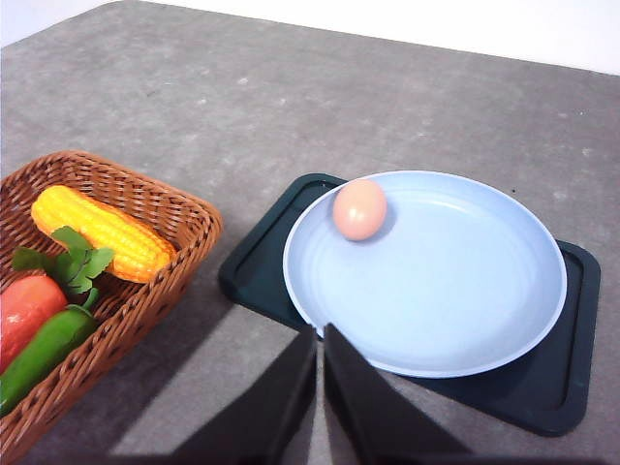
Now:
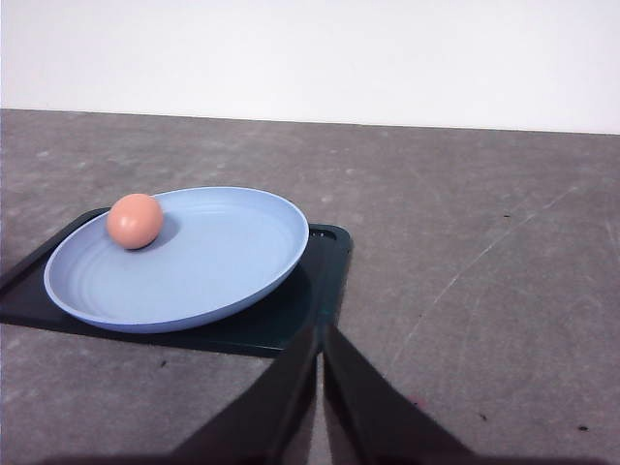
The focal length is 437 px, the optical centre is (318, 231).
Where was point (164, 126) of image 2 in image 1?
[357, 51]
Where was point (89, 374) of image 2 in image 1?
hidden
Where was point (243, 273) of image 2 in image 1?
[475, 301]
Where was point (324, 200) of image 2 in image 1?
[557, 195]
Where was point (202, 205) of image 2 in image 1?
[421, 192]
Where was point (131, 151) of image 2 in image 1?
[328, 87]
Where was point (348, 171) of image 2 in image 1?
[585, 153]
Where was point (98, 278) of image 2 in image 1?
[324, 272]
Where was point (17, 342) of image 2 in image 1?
[259, 333]
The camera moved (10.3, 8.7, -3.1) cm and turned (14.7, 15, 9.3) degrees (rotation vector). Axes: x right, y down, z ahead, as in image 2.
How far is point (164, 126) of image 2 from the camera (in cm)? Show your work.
In image 1: (357, 51)
Lens distortion: small
Corrected for the turn = (357, 51) rotated by (-14.7, -15, -9.3) degrees = (223, 176)
Parallax in x = 223 - 164 = 59 px
Pixels from centre = 223 - 318 = -95 px
Depth = (focal length × move right - pixels from centre × move ahead) / parallax = (437 × 10.3 - (-95) × (-3.1)) / 59 = (4501.1 - 294.5) / 59 = 4206.6 / 59 = 71.3 cm
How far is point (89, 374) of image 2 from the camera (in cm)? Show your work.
In image 1: hidden, so can't triangulate
Depth by eye ≈ 27.6 cm
